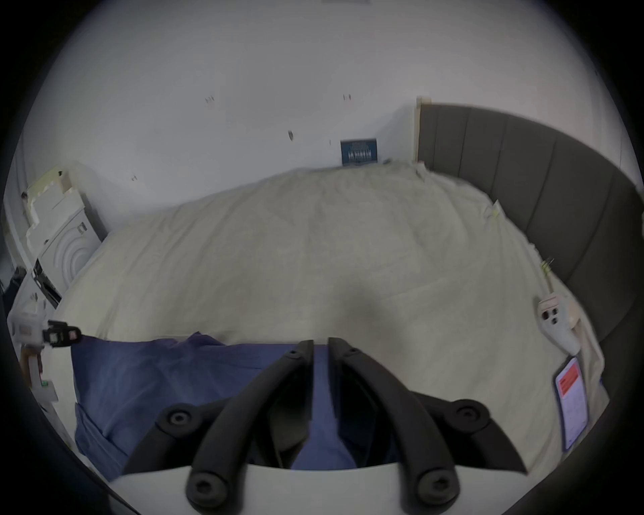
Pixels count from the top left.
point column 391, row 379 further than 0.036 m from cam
Yes
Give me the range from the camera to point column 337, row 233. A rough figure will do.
0.39 m
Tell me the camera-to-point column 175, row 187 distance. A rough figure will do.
0.80 m
